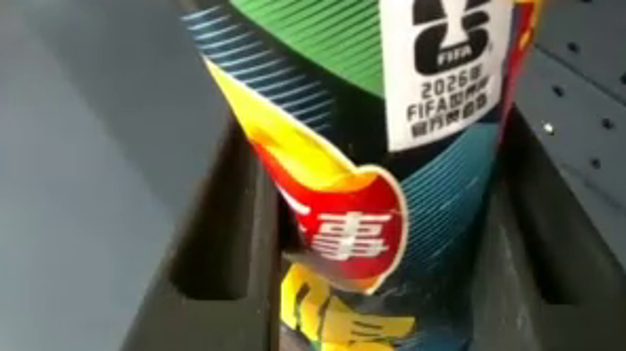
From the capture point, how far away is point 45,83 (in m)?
0.363

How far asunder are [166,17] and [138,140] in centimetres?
9.7

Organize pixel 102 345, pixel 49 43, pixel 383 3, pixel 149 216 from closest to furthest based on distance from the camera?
pixel 383 3
pixel 102 345
pixel 149 216
pixel 49 43

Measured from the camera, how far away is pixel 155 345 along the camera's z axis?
0.261 ft

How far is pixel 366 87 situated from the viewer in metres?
0.069

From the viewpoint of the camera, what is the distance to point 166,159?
32.7 centimetres

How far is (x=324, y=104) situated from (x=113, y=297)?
230mm

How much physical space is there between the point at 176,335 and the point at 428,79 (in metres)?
0.040

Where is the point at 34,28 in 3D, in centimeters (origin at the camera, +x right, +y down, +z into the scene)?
(-15.7, -8.4, 39.2)

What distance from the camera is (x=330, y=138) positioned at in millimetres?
76

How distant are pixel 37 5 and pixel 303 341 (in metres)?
0.355

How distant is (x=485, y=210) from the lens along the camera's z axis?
0.330 feet

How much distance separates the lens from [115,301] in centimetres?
27.9

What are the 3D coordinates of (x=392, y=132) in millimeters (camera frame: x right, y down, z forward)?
(9, -5, 75)

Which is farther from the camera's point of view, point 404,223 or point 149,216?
point 149,216

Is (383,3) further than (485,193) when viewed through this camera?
No

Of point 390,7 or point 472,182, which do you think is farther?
point 472,182

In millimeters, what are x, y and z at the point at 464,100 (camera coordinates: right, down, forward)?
(17, -8, 75)

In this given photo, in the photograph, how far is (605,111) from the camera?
0.913 ft

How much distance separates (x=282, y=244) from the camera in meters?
0.097

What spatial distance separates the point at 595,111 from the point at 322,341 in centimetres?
21.0

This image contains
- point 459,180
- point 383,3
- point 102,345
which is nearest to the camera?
point 383,3
